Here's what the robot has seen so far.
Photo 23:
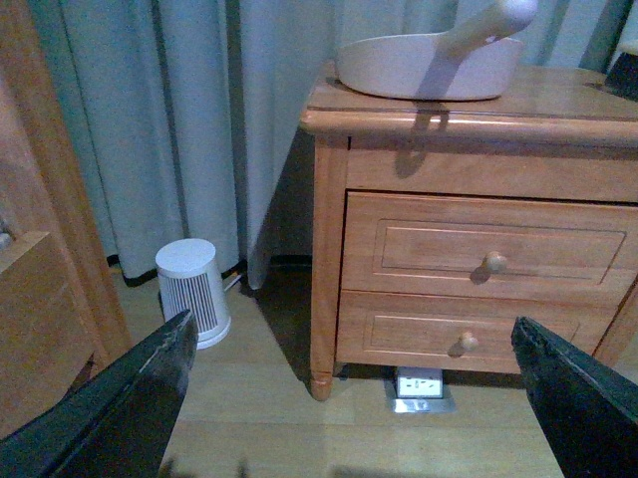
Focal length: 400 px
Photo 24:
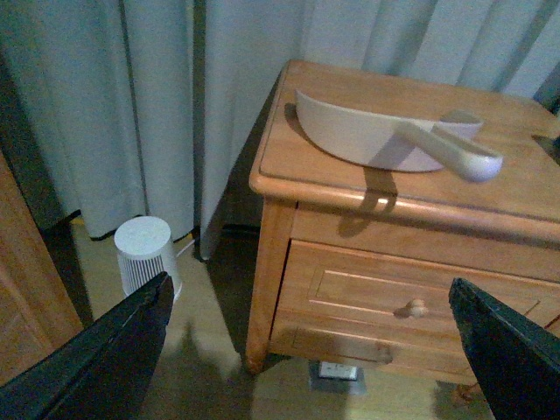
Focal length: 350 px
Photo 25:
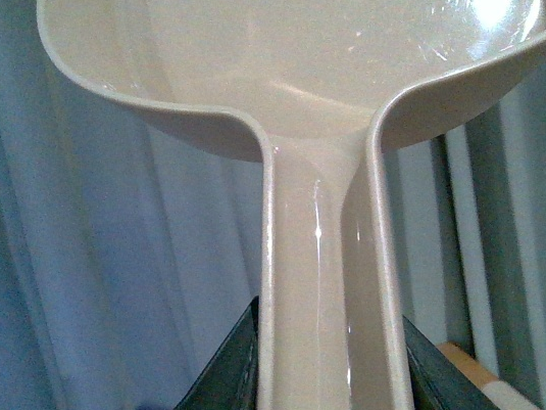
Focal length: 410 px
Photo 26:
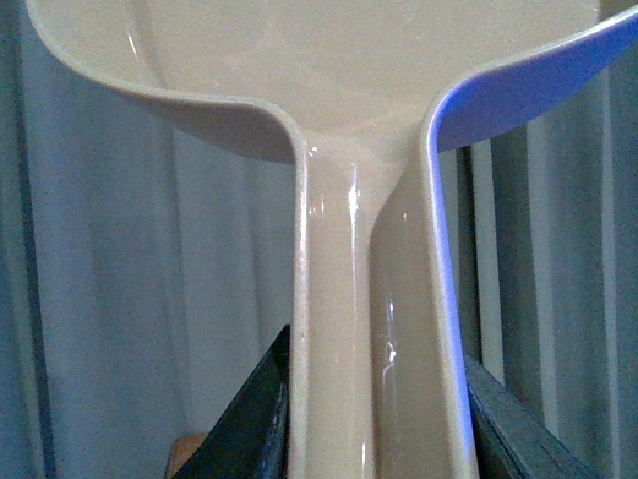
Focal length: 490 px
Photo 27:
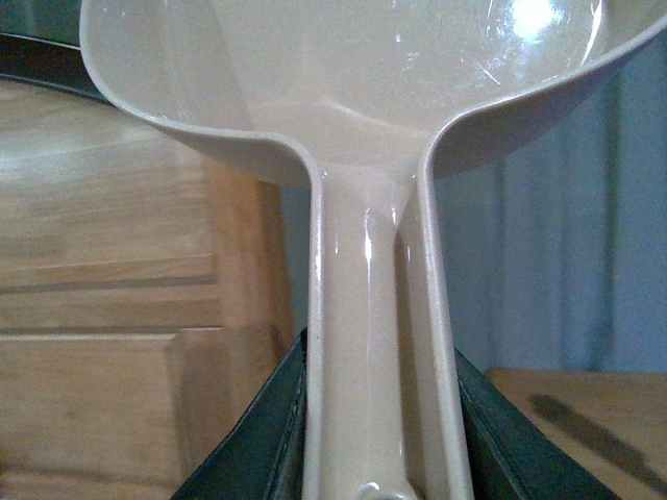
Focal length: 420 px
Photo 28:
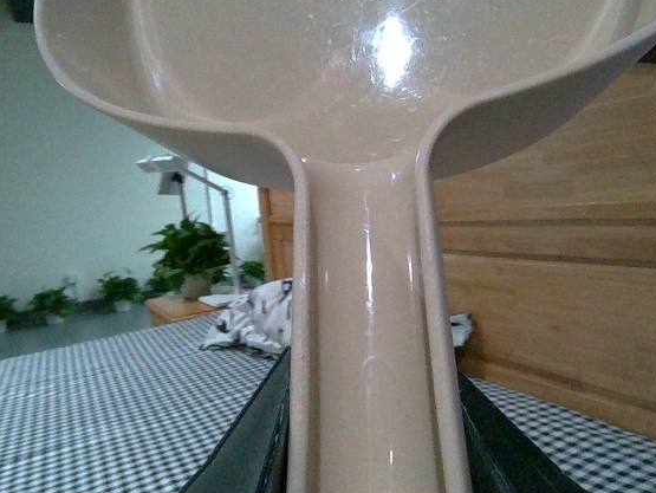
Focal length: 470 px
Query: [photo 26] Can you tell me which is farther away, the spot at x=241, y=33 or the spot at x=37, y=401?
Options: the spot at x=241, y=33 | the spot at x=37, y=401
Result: the spot at x=37, y=401
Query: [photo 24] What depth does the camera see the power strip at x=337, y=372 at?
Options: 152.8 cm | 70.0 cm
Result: 70.0 cm
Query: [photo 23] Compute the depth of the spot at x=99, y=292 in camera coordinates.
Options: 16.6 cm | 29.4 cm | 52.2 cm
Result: 52.2 cm
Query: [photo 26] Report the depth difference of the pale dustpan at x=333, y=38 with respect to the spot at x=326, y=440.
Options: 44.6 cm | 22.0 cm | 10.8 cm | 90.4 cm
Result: 10.8 cm
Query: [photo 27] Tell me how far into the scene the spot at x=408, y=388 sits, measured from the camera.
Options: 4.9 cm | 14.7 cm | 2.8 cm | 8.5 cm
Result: 8.5 cm
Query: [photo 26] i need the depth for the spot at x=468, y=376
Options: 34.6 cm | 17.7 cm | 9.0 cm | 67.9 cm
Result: 9.0 cm
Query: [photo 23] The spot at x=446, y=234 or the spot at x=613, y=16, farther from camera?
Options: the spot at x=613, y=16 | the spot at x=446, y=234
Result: the spot at x=613, y=16
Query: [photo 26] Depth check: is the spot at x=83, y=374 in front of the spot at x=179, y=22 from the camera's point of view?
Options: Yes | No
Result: No
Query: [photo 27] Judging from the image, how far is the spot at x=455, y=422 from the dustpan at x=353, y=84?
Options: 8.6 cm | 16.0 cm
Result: 16.0 cm
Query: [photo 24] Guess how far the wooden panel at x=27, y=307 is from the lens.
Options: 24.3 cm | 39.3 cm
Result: 39.3 cm
